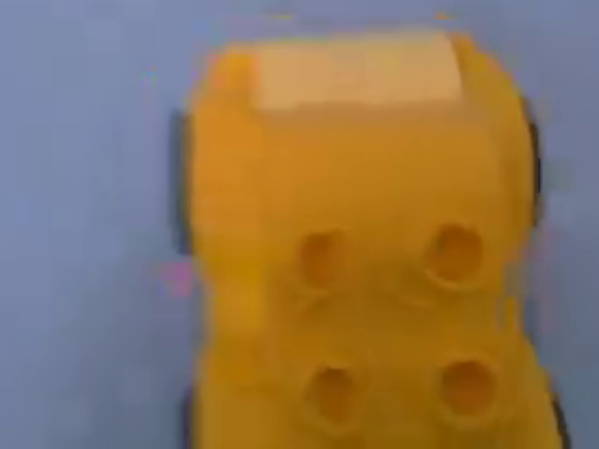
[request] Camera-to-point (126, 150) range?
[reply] 16.4cm.
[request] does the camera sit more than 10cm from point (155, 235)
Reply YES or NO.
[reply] YES.
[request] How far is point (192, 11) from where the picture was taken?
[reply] 16.7cm.
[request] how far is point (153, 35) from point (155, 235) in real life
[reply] 4.0cm.
